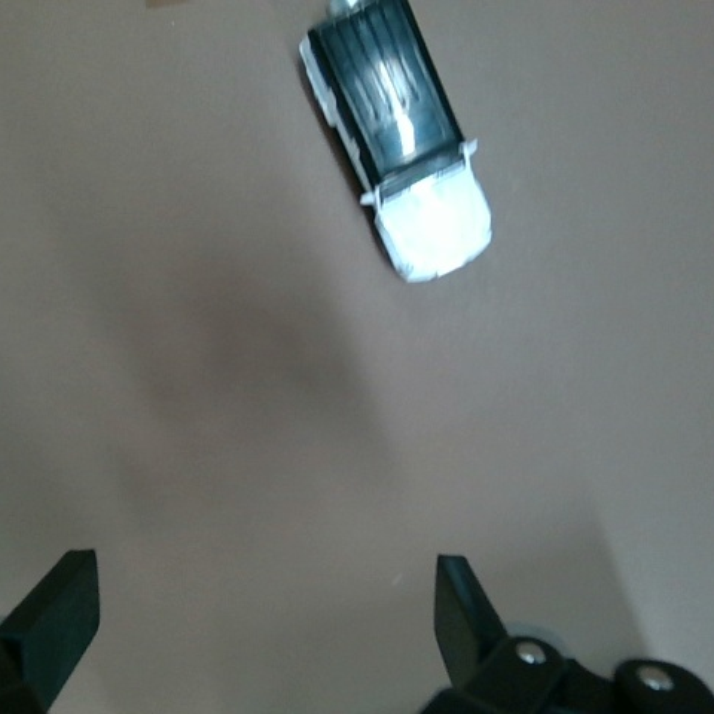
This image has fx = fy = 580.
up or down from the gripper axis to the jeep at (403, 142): up
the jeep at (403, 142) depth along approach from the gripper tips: 11 centimeters
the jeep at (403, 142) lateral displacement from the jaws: 5 centimeters to the right
